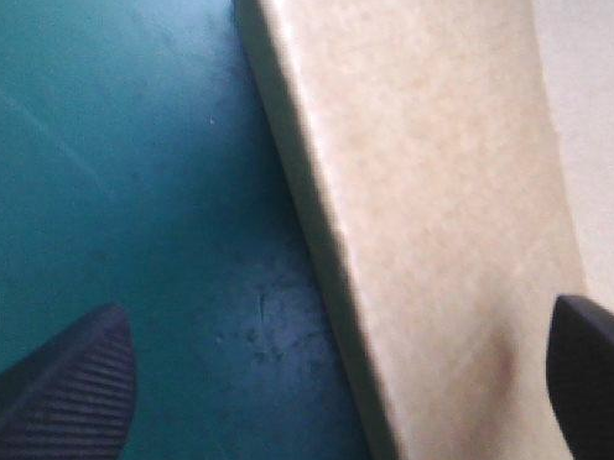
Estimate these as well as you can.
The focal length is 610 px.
[request] Quick one: depth of point (192, 297) (inches)? Round it. Just the number.
[reply] 8
[request] Am I right that point (329, 397) is closer to the camera than point (30, 435), or not? Return a boolean.
[reply] false
[request] What depth does the camera see point (251, 231) at (inches)? Round it. Just the number.
[reply] 8
[request] What distance is point (613, 67) from the camera at (inches)? Round it. Just the number.
[reply] 8
[request] Roughly how far is point (251, 231) from point (30, 435) in the actual scene (inches)? Round it. Just the number.
[reply] 4
[request] please estimate depth for point (285, 456)
Answer in inches. Round it. Just the number.
[reply] 9
[request] Are the camera and point (142, 379) separated by more than 3.2 inches? Return a boolean.
[reply] true
[request] dist point (329, 397) to point (285, 456) (inches)? Round it. Just the number.
[reply] 1
